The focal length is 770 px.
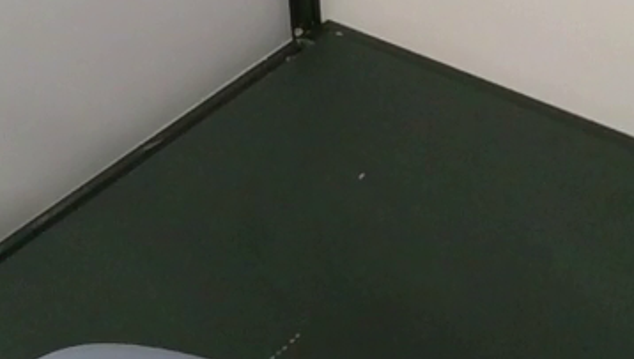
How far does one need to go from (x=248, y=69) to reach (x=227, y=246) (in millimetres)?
318

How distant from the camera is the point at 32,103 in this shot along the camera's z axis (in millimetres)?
720

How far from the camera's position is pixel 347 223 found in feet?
2.262

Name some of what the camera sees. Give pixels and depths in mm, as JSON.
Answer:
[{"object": "table", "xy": [624, 211], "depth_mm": 676}]

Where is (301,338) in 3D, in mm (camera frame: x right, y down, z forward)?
(-12, 121, 605)

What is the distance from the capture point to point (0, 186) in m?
0.732

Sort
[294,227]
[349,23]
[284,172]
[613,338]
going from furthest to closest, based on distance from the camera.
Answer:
[349,23]
[284,172]
[294,227]
[613,338]

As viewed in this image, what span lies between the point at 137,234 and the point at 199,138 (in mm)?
137

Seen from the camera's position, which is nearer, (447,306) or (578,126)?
(447,306)

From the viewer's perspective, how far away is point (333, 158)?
29.74 inches

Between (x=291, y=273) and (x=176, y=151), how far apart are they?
8.05 inches

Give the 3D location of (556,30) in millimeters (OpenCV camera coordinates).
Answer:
(234, -146, 743)

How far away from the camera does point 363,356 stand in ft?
1.930

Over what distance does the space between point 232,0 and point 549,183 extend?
0.409 meters

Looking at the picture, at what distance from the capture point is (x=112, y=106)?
79.8cm

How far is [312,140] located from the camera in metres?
0.776

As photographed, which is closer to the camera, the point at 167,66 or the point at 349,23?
the point at 167,66

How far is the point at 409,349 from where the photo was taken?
0.591 meters
